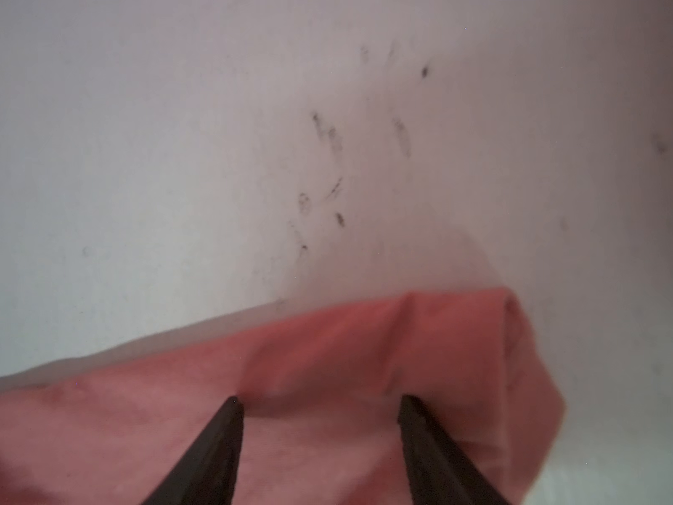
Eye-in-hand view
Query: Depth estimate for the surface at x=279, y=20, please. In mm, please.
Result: approx. 103 mm
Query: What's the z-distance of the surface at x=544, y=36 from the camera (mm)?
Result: approx. 91 mm
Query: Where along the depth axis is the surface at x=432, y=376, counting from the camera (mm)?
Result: approx. 92 mm
